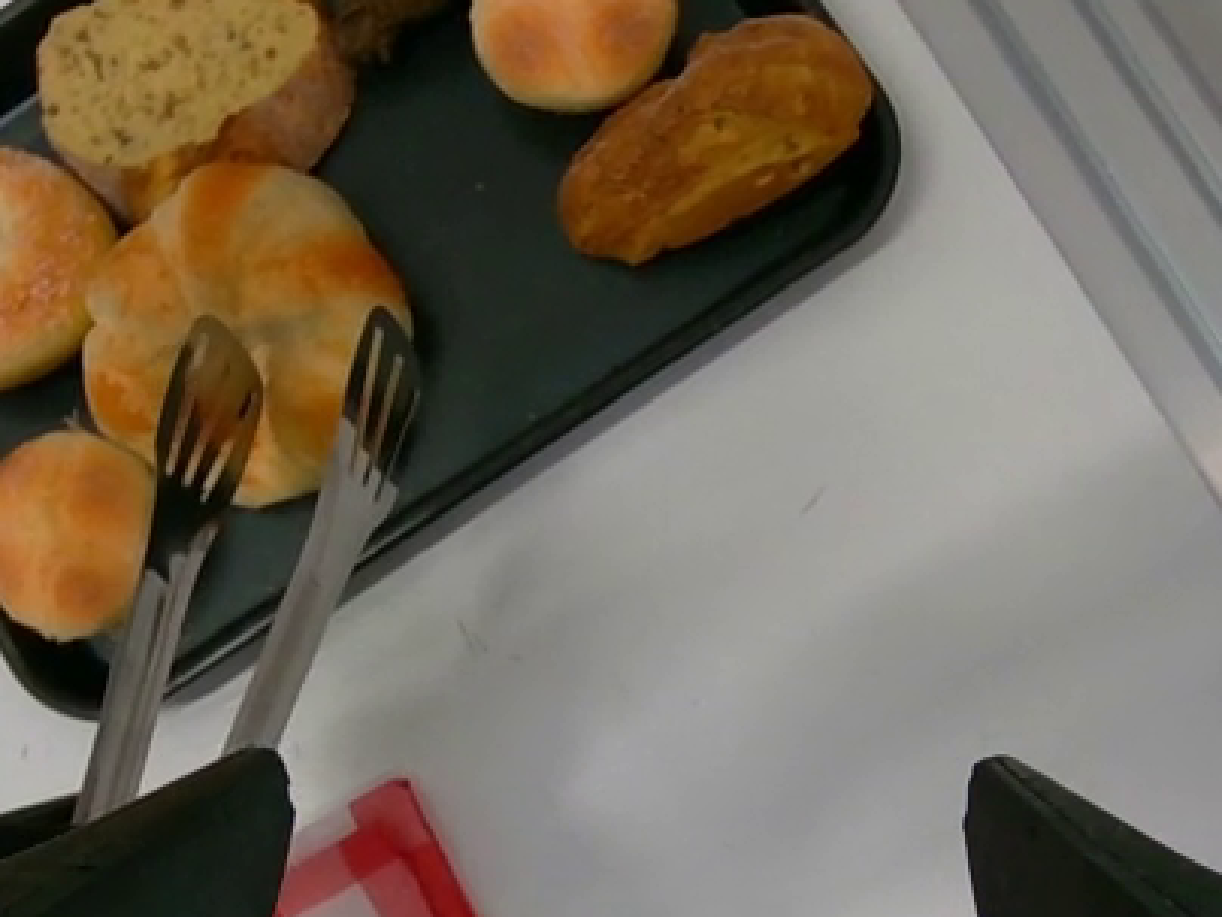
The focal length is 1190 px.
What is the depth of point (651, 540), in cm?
39.4
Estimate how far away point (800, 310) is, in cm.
39.6
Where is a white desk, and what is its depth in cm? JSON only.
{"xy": [884, 606], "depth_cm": 38.4}
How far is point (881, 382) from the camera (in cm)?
39.1
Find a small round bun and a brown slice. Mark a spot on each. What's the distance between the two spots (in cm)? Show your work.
Small round bun: pixel (58, 531), depth ≈ 37.6 cm
Brown slice: pixel (173, 65), depth ≈ 40.1 cm
Gap in the image plane ≈ 16.3 cm
Depth gap = 40.1 − 37.6 = 2.5 cm
Total distance = √(gap in the image plane² + depth gap²) = √(16.3² + 2.5²) = 16.5 cm
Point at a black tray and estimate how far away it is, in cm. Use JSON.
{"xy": [555, 240], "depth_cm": 40.6}
